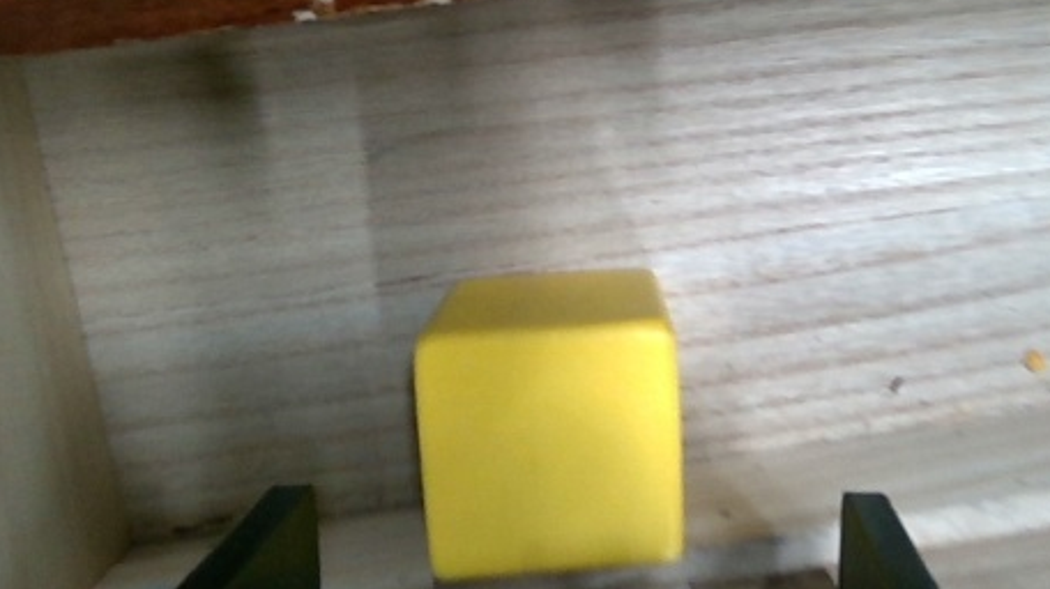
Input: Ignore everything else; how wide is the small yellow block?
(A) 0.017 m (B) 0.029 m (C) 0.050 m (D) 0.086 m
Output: (C)
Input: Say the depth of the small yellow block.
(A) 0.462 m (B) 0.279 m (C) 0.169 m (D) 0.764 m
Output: (C)
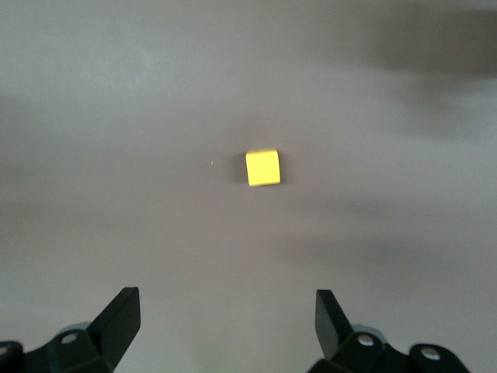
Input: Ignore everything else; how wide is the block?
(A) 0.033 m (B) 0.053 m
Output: (B)
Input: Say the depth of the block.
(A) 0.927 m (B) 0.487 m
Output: (B)
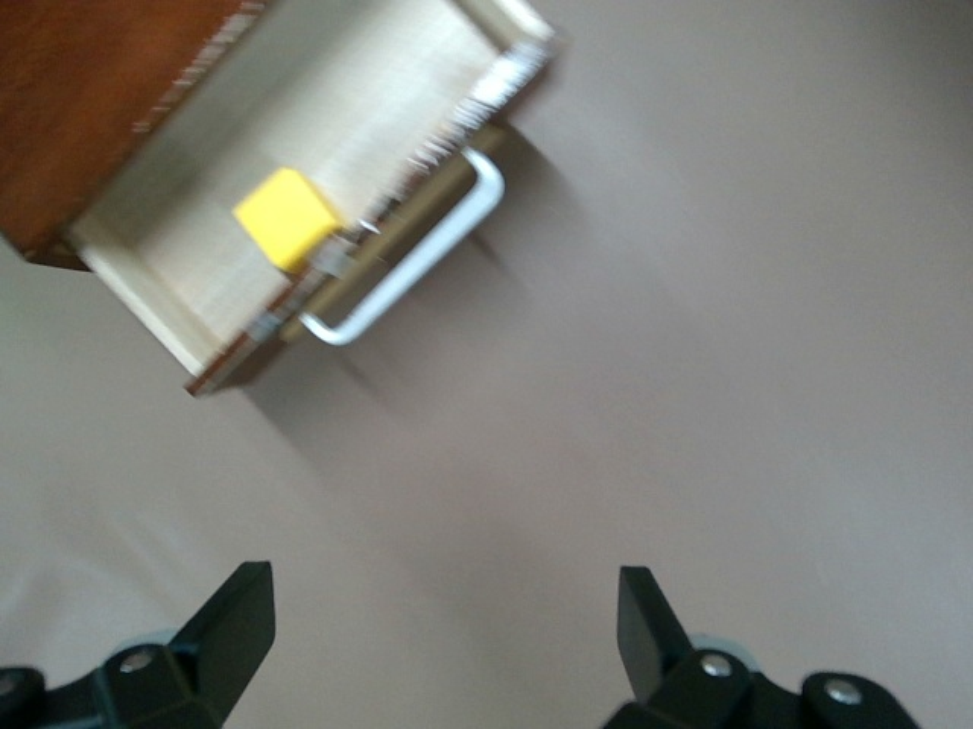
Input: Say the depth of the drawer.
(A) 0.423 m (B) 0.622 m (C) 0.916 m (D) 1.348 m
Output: (A)
